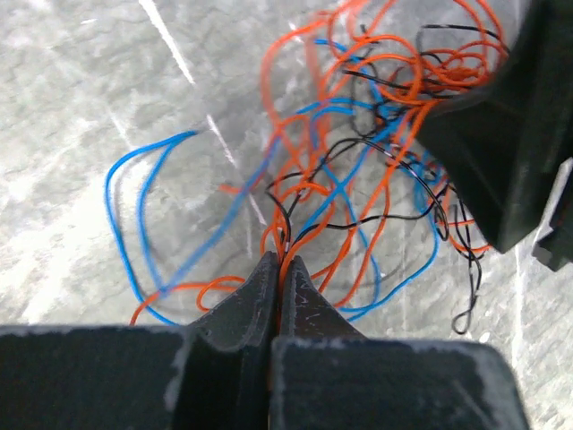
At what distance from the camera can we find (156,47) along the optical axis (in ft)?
0.54

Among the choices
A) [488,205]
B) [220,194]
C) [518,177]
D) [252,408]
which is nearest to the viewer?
[252,408]

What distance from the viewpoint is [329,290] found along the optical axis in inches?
7.79

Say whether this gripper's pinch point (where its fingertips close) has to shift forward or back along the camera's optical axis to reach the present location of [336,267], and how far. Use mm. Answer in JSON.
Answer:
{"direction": "forward", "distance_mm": 48}

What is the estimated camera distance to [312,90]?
0.18 meters

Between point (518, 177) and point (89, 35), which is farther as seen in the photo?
point (89, 35)

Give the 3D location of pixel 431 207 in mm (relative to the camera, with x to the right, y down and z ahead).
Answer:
(78, -4, 205)

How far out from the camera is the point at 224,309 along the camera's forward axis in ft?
0.30

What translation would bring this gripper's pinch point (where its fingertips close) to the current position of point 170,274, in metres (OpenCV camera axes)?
(-0.052, 0.009, 0.028)

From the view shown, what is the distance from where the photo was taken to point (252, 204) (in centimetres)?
18.3

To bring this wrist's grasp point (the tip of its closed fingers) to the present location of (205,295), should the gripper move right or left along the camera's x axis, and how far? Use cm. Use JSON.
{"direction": "left", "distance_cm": 3.8}

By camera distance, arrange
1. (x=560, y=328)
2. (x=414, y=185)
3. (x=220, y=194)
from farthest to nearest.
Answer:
(x=560, y=328) → (x=414, y=185) → (x=220, y=194)

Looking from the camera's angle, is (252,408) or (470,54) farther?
(470,54)

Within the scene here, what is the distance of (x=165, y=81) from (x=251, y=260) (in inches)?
3.47

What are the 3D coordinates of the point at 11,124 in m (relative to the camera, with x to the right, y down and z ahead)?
(-0.109, -0.036, 0.156)

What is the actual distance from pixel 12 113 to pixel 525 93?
184 mm

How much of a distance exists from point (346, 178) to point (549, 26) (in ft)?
0.38

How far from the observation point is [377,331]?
20.7 centimetres

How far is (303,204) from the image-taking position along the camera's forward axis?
0.19m

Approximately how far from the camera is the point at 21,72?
0.15 m

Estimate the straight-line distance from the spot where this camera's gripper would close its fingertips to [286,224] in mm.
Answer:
39

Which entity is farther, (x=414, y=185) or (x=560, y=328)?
(x=560, y=328)

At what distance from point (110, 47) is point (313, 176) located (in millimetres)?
103

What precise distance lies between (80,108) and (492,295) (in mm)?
235

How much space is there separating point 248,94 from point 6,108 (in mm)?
96

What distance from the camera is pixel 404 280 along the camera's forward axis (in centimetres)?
20.8

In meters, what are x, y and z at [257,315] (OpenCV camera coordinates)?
(-0.006, 0.023, 0.087)
